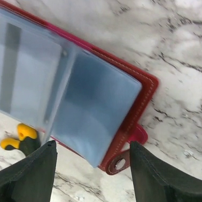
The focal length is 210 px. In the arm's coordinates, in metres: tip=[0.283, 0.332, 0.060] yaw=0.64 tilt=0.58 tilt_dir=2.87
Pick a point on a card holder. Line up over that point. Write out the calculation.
Card holder: at (144, 95)
Where the gripper would land: (107, 127)
Error right in the picture ≈ 0.027 m
Error up in the picture ≈ 0.028 m
Picture right, in the arm's axes = (cos(yaw), sin(yaw)) = (cos(0.64), sin(0.64)) = (0.802, 0.597)
Picture up, in the arm's axes = (-sin(yaw), cos(yaw)) = (-0.597, 0.802)
Move = error right · picture right + error up · picture up = 0.027 · (0.802, 0.597) + 0.028 · (-0.597, 0.802) = (0.005, 0.039) m
New position = tip + move = (0.283, 0.332) + (0.005, 0.039) = (0.288, 0.371) m
Length of the move = √(0.005² + 0.039²) = 0.039 m
Lined up before moving (within 0.02 m)? 0.039 ≥ 0.02, so no
